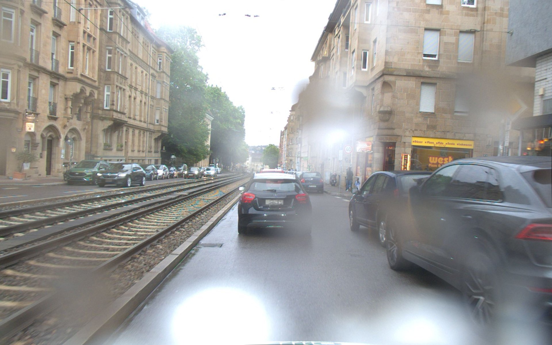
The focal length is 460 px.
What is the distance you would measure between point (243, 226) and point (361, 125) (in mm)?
26468

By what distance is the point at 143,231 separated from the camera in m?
11.3

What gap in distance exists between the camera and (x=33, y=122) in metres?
31.5

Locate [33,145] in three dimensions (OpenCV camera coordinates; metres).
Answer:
(-17.10, -1.64, 32.17)

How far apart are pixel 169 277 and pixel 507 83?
2836 centimetres

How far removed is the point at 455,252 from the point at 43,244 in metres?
7.31

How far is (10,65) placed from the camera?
28.1m

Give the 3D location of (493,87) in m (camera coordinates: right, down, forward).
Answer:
(13.21, -4.84, 28.82)

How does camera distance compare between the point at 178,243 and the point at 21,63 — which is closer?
the point at 178,243

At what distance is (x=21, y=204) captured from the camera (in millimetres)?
14081

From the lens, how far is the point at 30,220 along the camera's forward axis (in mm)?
11860

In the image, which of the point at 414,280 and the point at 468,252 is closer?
the point at 468,252

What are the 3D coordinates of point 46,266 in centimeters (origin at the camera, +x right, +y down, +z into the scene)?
(-358, 141, 709)

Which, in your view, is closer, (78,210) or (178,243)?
(178,243)

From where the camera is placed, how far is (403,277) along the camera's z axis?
22.3ft

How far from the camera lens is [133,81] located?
54027 mm

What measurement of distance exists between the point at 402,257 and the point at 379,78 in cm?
2433

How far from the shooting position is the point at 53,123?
34425mm

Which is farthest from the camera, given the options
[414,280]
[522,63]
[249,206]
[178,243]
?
[522,63]

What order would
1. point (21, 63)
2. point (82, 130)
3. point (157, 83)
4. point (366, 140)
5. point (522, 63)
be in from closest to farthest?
point (522, 63) < point (21, 63) < point (366, 140) < point (82, 130) < point (157, 83)

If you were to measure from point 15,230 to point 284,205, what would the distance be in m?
5.65

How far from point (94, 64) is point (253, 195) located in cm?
3411

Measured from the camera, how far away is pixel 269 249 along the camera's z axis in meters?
9.02
